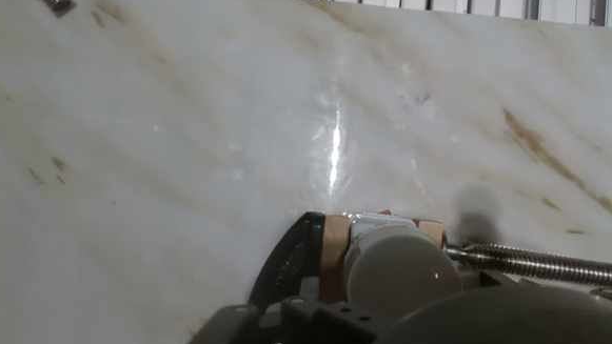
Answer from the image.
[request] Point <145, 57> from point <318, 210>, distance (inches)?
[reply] 6.0 in
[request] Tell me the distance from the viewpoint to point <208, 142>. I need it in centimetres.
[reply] 31.3 cm
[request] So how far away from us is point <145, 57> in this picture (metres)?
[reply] 0.317 m
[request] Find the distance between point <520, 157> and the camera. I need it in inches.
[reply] 12.2 in
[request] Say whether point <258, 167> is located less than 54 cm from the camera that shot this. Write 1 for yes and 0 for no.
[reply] 1
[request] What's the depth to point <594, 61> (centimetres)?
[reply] 31.3 cm
